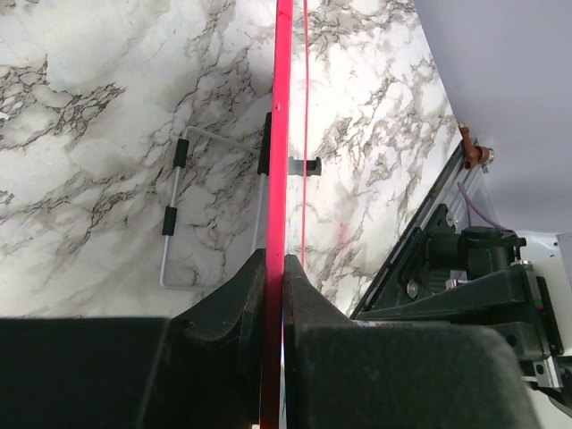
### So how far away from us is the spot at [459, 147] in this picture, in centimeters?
72.0

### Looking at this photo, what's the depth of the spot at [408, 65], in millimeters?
603

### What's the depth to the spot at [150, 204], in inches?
12.3

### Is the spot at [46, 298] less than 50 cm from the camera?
Yep.

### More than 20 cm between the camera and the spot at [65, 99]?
Yep.

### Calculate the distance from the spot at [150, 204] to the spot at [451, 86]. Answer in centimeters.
65.1

